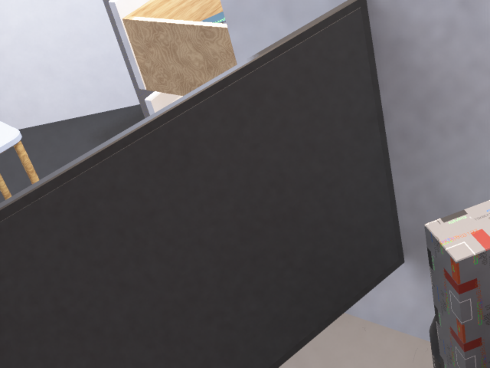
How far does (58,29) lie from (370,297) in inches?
101.31

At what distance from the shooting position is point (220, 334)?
2.302 ft

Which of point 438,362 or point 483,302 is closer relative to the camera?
point 483,302

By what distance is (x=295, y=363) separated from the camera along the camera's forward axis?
948mm

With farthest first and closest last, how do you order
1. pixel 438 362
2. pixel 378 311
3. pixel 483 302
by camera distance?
pixel 378 311 → pixel 438 362 → pixel 483 302

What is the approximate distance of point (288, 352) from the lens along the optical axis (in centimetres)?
77.7

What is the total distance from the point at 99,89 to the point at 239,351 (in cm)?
277.2

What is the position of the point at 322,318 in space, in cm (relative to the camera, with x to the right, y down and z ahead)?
(8.4, 14.5, 79.5)

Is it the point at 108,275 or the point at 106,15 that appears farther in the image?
the point at 106,15

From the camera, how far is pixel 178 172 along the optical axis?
0.606m

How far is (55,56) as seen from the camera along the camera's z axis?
3262 mm

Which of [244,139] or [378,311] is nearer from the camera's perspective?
[244,139]

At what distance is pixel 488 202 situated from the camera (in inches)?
24.53

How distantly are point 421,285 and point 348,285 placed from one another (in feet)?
0.386

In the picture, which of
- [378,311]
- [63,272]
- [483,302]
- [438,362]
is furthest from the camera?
[378,311]

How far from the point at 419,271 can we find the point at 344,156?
21.2 cm

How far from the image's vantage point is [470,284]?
0.594 meters

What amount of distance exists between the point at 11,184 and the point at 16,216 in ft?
8.770

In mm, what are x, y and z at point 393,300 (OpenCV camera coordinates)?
(186, 146, 921)

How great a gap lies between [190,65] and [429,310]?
1.371ft

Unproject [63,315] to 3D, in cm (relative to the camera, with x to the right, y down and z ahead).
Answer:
(-14.3, 10.3, 58.1)

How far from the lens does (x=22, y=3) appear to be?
122.92 inches

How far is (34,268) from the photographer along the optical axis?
550 mm
